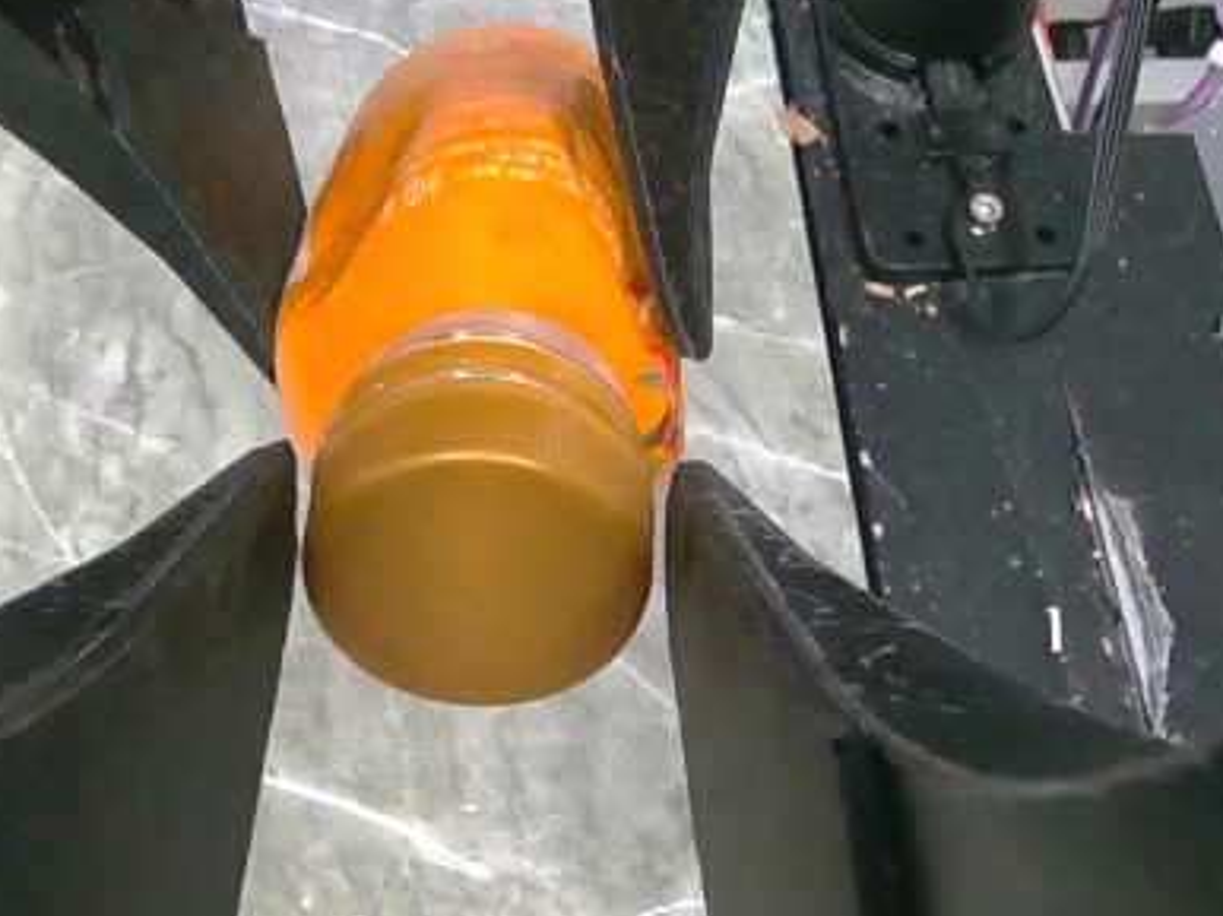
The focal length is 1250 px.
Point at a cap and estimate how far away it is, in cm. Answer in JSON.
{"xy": [483, 477], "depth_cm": 13.0}
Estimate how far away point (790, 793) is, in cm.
7.5
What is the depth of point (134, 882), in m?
0.088
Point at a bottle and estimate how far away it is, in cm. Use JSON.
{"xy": [476, 356], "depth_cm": 14.2}
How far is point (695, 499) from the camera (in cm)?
12.8
